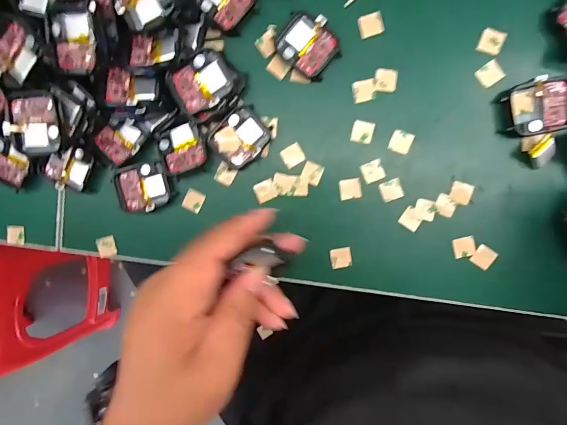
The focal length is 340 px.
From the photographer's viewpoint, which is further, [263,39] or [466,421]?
[263,39]

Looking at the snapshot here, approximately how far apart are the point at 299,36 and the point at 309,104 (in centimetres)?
4.9

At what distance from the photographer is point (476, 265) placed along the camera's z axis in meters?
0.272

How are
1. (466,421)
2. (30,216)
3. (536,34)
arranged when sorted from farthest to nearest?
(30,216) > (536,34) > (466,421)

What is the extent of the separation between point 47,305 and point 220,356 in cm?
114.8

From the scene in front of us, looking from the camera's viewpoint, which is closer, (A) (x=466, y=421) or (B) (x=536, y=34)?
(A) (x=466, y=421)

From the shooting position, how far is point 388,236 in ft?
0.902

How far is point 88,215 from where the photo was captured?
28.3cm

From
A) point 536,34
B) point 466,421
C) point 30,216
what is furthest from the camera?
point 30,216

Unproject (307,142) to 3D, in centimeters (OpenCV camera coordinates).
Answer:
(1.9, -5.5, 26.9)

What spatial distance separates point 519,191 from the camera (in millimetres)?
267

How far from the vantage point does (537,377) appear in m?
0.264

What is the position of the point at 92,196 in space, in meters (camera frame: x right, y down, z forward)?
(-0.160, -0.013, 0.279)

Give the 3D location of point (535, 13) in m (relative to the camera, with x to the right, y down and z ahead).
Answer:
(0.183, -0.144, 0.254)

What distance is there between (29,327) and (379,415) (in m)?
1.175

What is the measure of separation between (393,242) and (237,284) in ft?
0.445

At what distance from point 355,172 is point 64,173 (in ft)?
0.777

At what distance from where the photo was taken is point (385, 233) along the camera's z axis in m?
0.275

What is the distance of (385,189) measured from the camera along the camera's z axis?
27.0 cm

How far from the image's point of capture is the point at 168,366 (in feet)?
0.569

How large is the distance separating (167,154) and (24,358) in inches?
30.58

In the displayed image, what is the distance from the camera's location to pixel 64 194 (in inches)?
11.02
